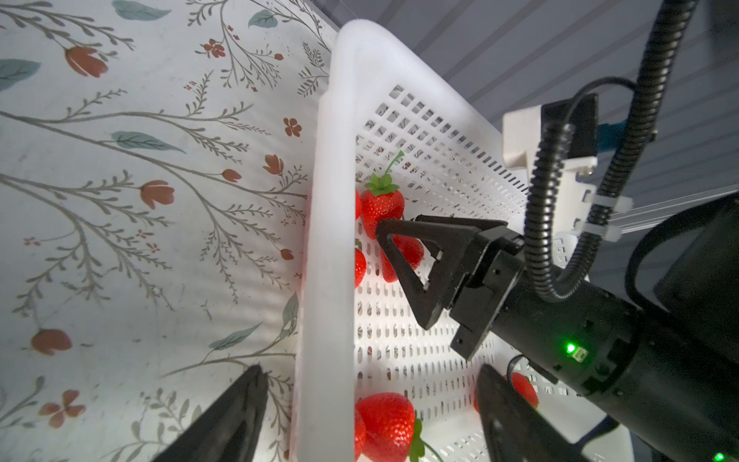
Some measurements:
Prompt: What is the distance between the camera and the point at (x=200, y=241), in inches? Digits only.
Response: 6.0

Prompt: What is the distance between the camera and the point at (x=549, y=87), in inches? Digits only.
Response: 14.4

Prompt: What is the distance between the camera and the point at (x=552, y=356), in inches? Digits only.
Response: 5.5

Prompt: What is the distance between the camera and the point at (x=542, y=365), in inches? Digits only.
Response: 5.8

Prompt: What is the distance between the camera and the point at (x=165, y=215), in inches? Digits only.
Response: 5.7

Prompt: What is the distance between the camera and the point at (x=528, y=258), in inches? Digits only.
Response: 4.3

